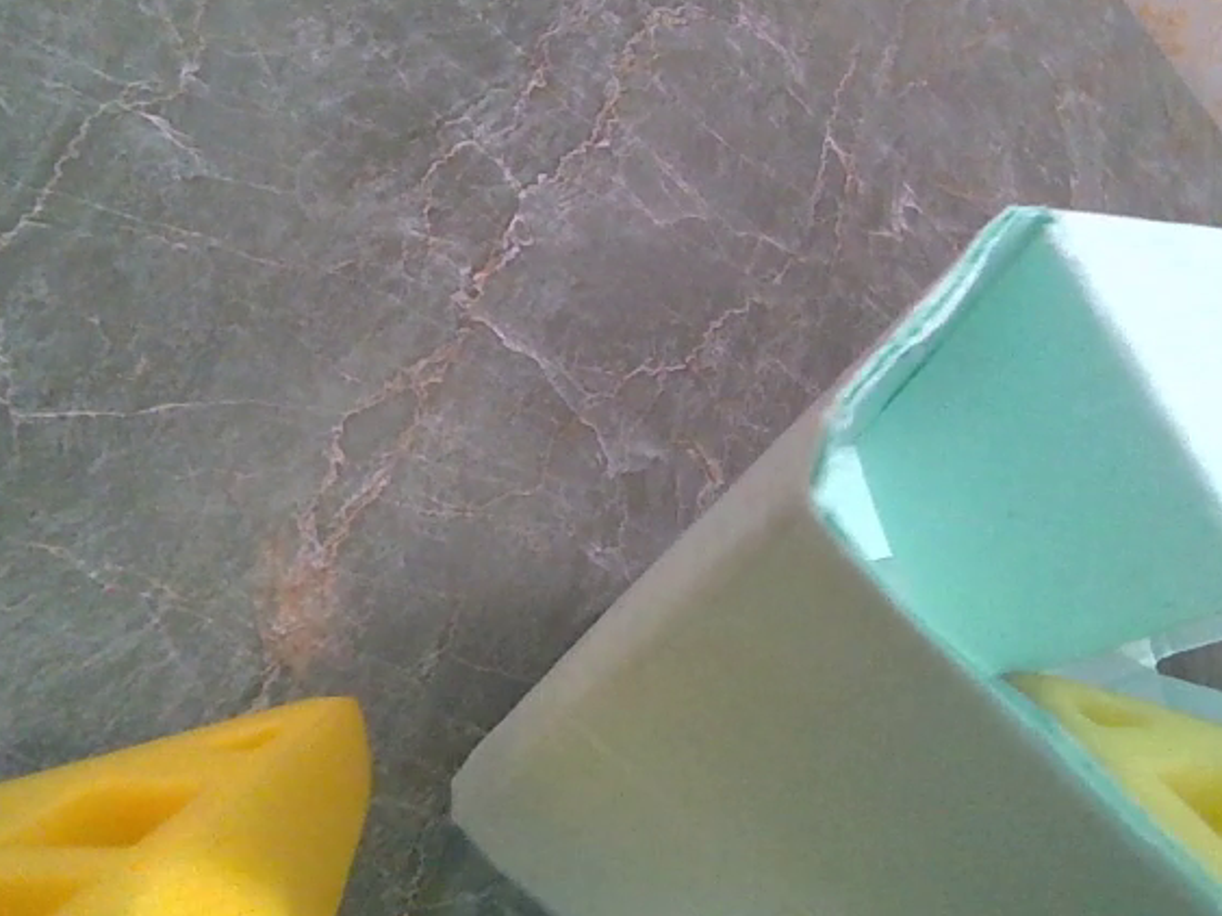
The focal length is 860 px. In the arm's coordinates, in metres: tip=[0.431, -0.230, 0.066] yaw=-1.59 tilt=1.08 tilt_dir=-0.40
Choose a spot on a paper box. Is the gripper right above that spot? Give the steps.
Paper box: at (1019, 593)
Spot straight below the gripper: (487, 760)
Error right in the image ≈ 0.013 m
Error up in the image ≈ 0.006 m
Image right, in the arm's axes = (cos(yaw), sin(yaw)) = (cos(-1.59), sin(-1.59)) = (-0.019, -1.000)
Image up, in the arm's axes = (-sin(yaw), cos(yaw)) = (1.000, -0.019)
Move = error right * image right + error up * image up = 0.013 * (-0.019, -1.000) + 0.006 * (1.000, -0.019) = (0.006, -0.013) m
Goal = tip + move = (0.431, -0.230) + (0.006, -0.013) = (0.437, -0.243) m
Distance to move = sqrt(0.006^2 + (-0.013)^2) = 0.014 m
Lined up (within 0.02 m)? 0.014 < 0.02, so yes
